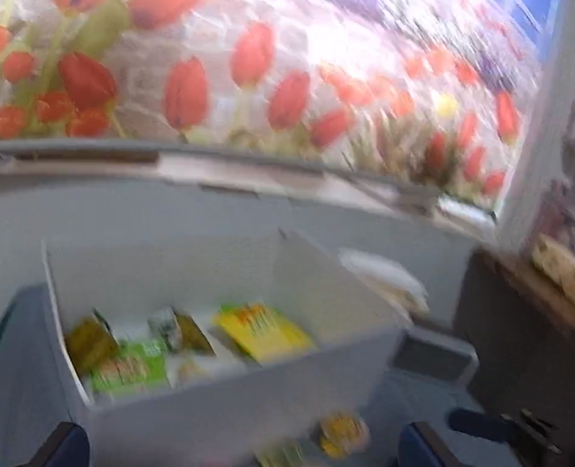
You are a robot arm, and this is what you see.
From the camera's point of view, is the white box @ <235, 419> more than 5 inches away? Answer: yes
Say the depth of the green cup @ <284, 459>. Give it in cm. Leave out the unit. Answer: 26.3
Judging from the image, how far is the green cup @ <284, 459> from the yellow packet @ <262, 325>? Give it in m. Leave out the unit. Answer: 0.163
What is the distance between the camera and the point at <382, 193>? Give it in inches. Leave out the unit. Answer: 29.4
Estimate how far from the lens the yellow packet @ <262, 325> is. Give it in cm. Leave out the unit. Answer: 40.3
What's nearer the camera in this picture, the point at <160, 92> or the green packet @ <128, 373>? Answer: green packet @ <128, 373>
